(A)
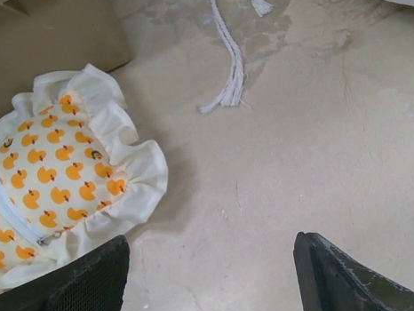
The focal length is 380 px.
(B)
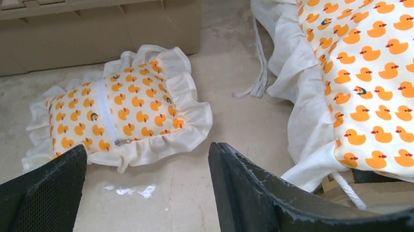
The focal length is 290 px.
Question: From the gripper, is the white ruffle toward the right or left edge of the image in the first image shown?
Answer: Left

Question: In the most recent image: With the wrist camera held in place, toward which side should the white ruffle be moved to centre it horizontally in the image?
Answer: Right

